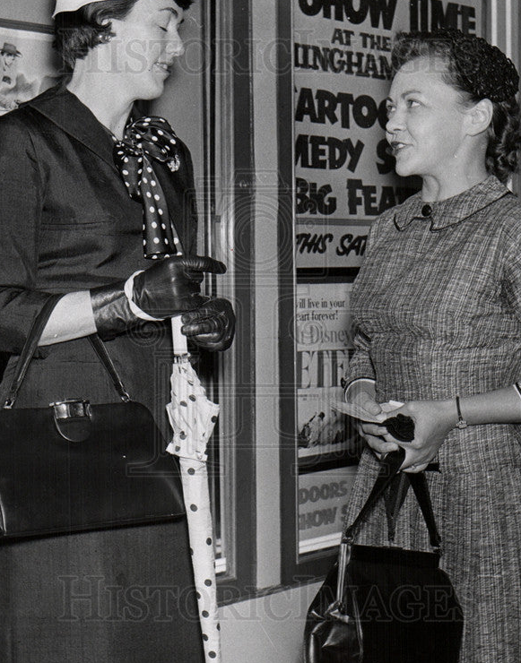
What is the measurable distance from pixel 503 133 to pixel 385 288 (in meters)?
0.41

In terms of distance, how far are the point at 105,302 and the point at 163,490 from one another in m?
0.39

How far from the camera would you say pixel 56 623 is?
1945 mm

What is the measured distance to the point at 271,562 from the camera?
2557 millimetres

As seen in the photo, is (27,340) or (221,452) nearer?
(27,340)

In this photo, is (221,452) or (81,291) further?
(221,452)

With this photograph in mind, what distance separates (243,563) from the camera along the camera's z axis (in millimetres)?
2512

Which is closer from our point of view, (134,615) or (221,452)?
(134,615)

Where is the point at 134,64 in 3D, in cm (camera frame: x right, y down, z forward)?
(-25, -54, 196)

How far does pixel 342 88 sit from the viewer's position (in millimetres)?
2565

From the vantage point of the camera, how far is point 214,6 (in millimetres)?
2336

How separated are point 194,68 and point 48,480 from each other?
1.07 metres

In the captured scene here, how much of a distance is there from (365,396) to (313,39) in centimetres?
96

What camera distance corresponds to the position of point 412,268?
2.06 m

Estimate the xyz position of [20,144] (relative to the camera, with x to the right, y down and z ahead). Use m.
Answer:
(-0.46, -0.36, 1.88)

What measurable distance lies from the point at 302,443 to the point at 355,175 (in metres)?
0.74

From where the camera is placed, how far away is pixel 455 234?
2019 mm

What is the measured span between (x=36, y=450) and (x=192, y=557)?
45 cm

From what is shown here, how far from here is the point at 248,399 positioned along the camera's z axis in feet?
8.12

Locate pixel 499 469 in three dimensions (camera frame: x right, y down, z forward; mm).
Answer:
(487, 283, 2000)

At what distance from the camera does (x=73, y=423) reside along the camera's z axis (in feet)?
6.12
